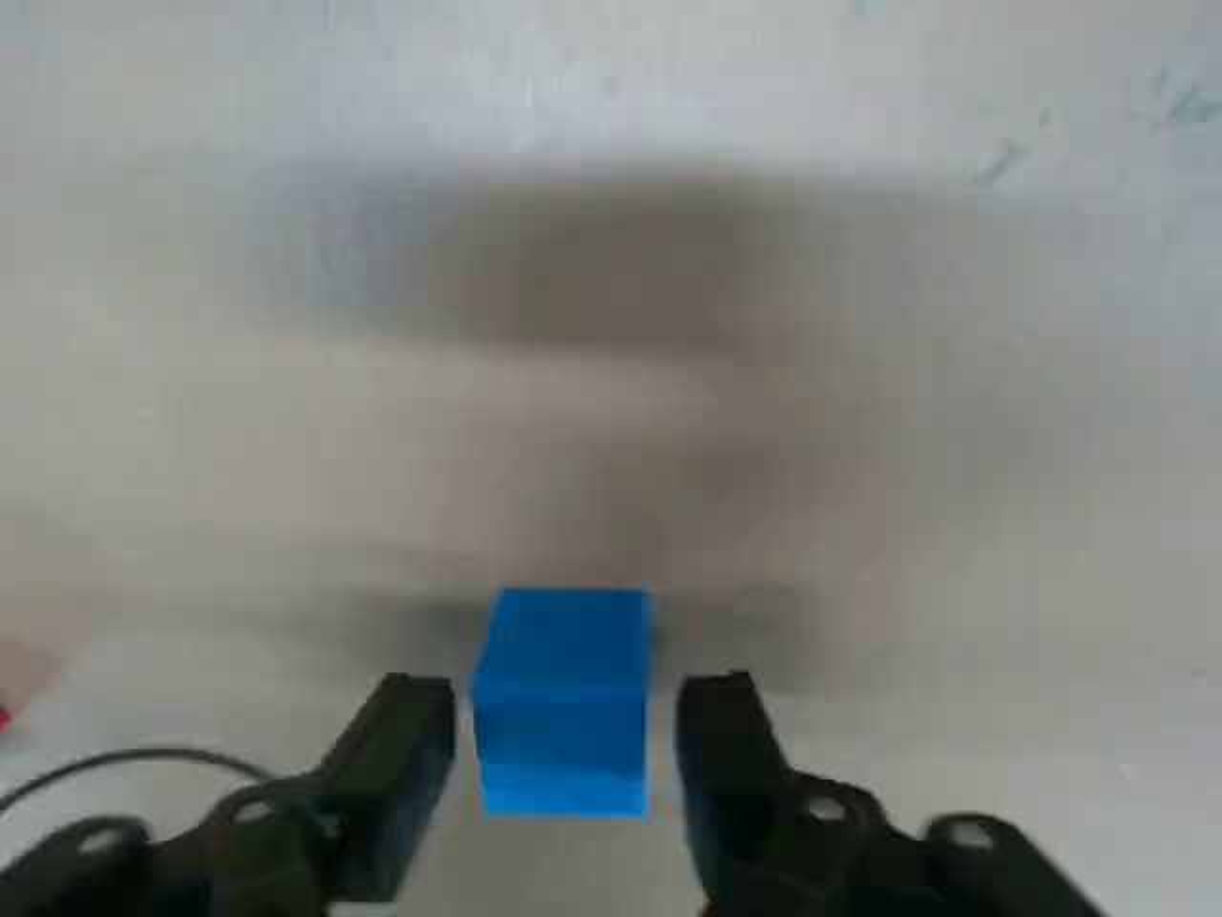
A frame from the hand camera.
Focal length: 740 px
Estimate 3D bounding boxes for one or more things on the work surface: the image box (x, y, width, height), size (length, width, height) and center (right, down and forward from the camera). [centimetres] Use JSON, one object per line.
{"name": "blue cube", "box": [472, 588, 177, 230], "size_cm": [3.4, 3.4, 3.3], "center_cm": [-0.9, 5.2, 16.2]}

